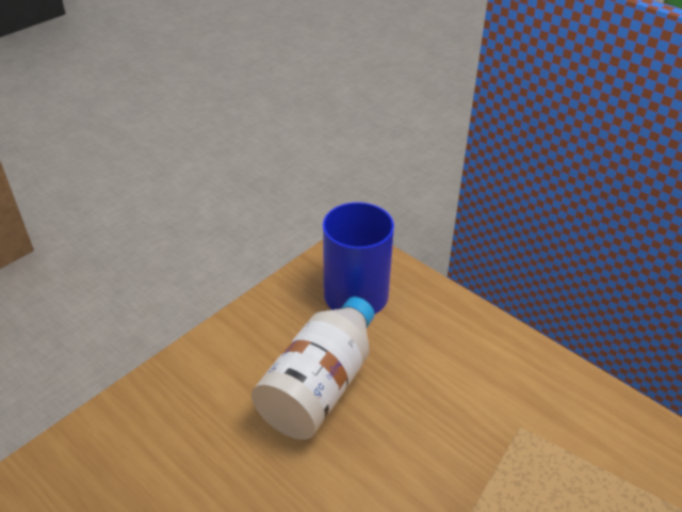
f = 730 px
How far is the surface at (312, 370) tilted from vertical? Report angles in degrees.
About 69°
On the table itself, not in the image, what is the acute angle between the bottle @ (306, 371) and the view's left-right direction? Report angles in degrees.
About 60°
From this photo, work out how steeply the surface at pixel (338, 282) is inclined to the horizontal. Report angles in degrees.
About 90°
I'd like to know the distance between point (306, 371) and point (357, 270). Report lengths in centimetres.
About 12.3 centimetres
